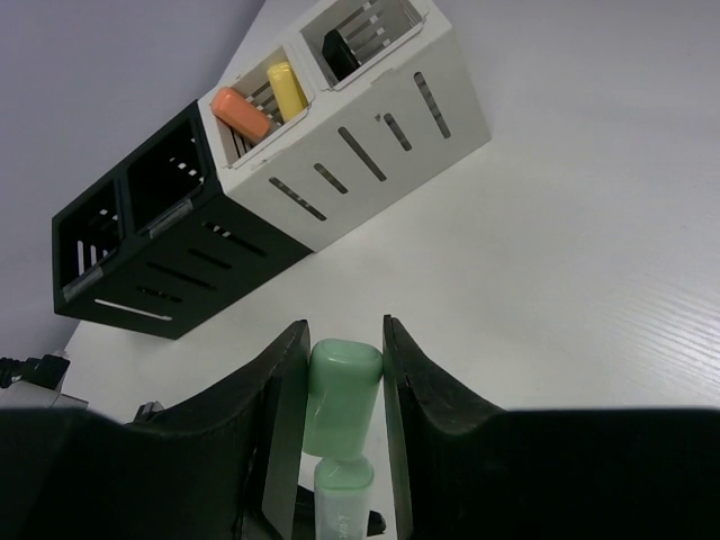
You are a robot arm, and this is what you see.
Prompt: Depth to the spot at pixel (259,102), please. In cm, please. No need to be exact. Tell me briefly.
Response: Looks like 38 centimetres.

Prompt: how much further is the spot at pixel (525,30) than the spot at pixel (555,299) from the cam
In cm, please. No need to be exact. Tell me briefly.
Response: It's 9 centimetres farther away.

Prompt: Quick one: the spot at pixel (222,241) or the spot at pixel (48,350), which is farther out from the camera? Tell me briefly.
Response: The spot at pixel (48,350) is farther.

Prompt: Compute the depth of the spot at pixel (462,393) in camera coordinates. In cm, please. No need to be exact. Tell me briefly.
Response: 9 centimetres.

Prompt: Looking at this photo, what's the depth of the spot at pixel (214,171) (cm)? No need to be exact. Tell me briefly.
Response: The camera is 33 centimetres from the spot at pixel (214,171).

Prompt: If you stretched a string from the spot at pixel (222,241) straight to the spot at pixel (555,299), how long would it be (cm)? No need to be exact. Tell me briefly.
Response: About 26 centimetres, straight-line.

